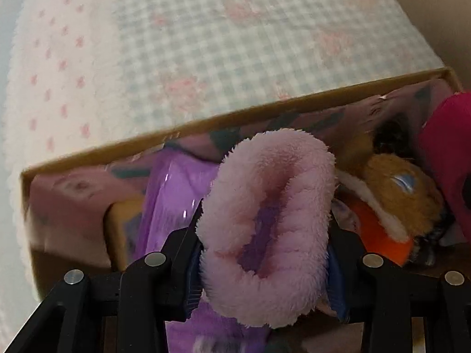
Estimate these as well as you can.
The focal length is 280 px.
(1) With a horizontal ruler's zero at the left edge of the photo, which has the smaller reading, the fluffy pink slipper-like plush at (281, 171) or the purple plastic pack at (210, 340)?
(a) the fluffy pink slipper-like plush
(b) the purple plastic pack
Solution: b
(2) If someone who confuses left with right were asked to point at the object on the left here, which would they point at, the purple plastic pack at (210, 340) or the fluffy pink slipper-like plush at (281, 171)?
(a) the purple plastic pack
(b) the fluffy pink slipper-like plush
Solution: b
